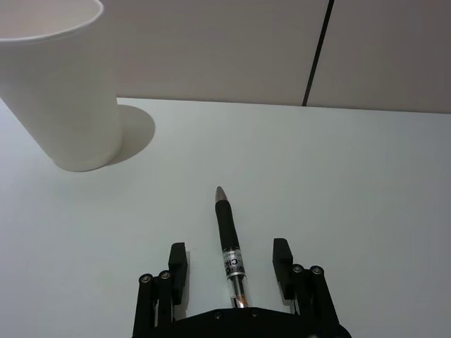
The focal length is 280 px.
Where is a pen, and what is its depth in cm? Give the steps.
Pixel: (237, 281)
Edges: (222, 249), (239, 245)
Apparent size = √((239 - 222)² + (249 - 245)²) = 17 px
Real size ≈ 1.1 cm
Depth = focal length × real size / apparent size = 280 × 1.1 / 17 = 18.1 cm
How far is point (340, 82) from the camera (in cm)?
28.6
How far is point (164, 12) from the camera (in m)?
0.25
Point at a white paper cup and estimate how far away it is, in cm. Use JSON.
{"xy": [57, 77], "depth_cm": 16.9}
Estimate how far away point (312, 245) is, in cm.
20.6
